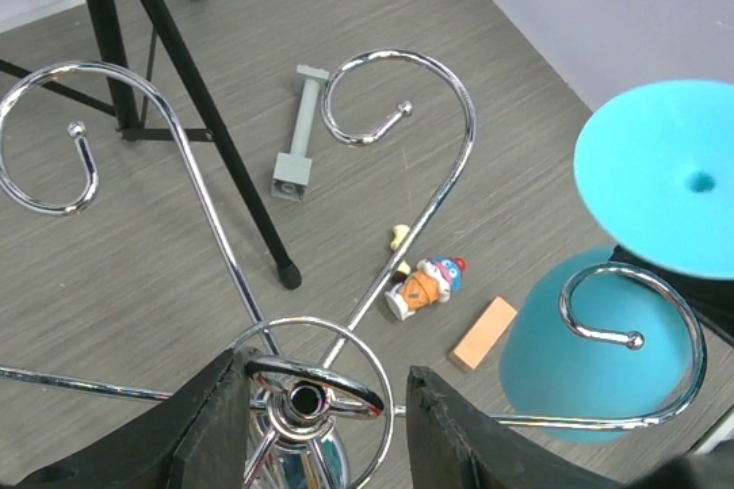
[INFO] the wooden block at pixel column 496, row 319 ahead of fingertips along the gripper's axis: 25.3 centimeters
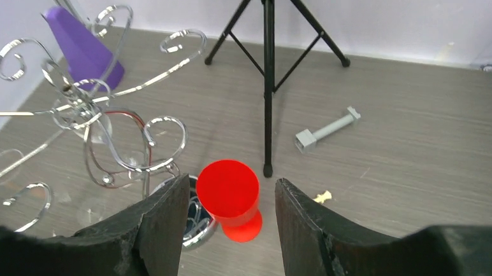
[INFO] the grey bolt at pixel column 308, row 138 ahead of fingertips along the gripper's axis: 28.0 centimeters
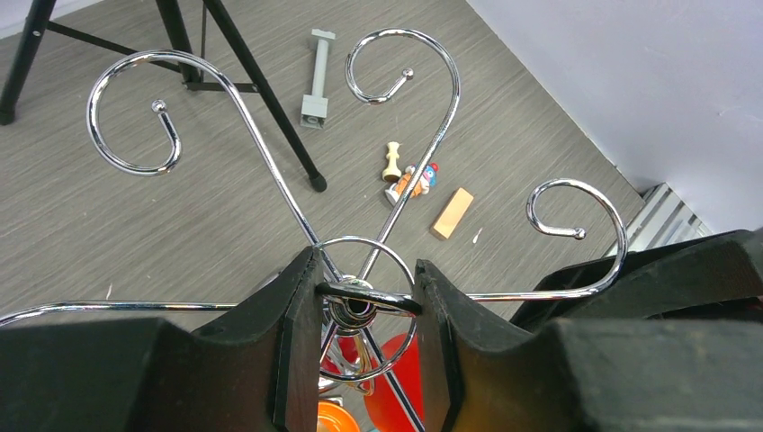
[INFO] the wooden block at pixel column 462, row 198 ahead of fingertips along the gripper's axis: 28.1 centimeters
